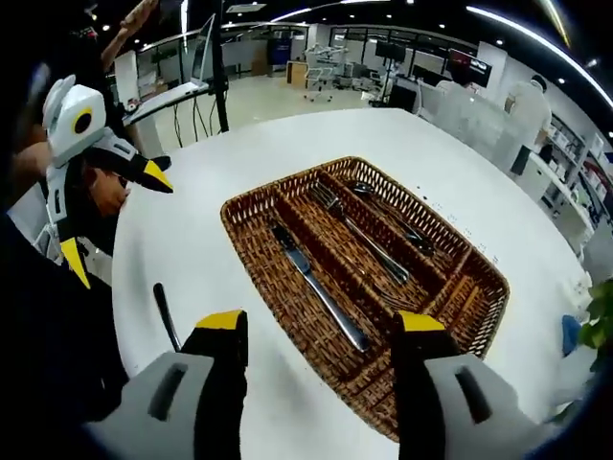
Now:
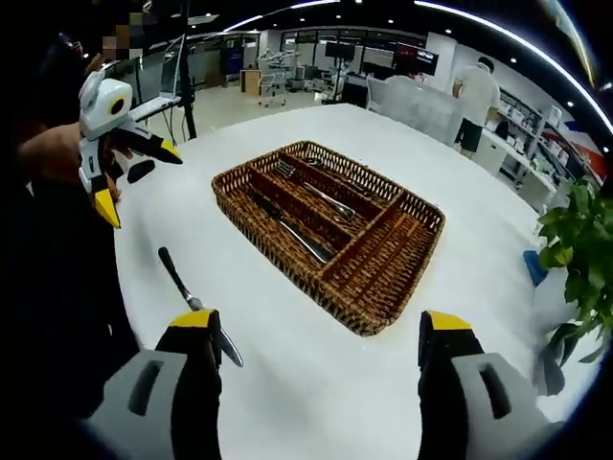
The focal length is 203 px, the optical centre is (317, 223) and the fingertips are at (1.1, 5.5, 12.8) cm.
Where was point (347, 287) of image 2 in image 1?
[380, 380]
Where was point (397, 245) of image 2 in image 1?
[449, 323]
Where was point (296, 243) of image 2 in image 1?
[325, 316]
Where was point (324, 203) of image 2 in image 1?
[370, 254]
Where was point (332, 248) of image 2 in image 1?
[373, 329]
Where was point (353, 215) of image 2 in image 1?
[406, 277]
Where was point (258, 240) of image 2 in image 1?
[274, 302]
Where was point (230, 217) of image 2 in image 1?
[242, 259]
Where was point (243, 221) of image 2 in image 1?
[258, 271]
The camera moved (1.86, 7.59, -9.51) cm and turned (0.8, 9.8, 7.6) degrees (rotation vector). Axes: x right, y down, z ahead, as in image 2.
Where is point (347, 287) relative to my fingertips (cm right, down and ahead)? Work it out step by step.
Same point in image 1: (380, 380)
Lens distortion: too large to triangulate
Estimated depth ~ 26.0 cm
Right of the camera ~ 3.9 cm
Down from the camera ~ 8.5 cm
Offset = (right, down, depth) - fingertips = (3.9, 8.5, 26.0) - (1.1, 5.5, 12.8) = (2.8, 3.0, 13.2) cm
Between the fingers? no
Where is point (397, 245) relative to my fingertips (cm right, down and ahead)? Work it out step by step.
Same point in image 1: (449, 323)
Lens distortion: too large to triangulate
Estimated depth ~ 31.6 cm
Right of the camera ~ 13.1 cm
Down from the camera ~ 3.7 cm
Offset = (right, down, depth) - fingertips = (13.1, 3.7, 31.6) - (1.1, 5.5, 12.8) = (12.0, -1.8, 18.8) cm
Between the fingers? no
